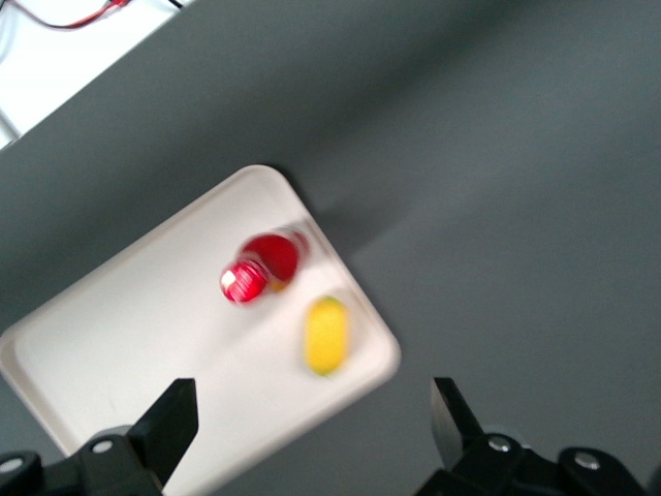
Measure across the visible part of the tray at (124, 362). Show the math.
True size ≈ 37.9 cm
Edges: (61, 447), (338, 258)
Size in the image = √((338 - 61)² + (447 - 258)²) = 335 px
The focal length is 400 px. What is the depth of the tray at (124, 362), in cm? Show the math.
Depth = focal length · true size / size in the image = 400 · 37.9 / 335 = 45.3 cm
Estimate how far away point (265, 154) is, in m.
0.418
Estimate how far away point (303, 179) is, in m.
0.420
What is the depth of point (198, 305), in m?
0.432
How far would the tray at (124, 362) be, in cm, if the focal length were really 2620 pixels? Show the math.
Depth = focal length · true size / size in the image = 2620 · 37.9 / 335 = 296.4 cm
